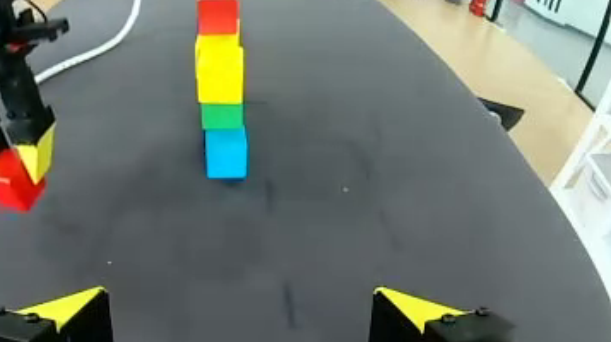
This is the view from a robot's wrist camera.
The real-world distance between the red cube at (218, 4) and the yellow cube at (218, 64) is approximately 5.7 cm.
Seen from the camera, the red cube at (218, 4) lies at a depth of 24.9 cm.
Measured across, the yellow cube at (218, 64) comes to 3.2 cm.
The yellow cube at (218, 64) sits 22.9 cm from the camera.
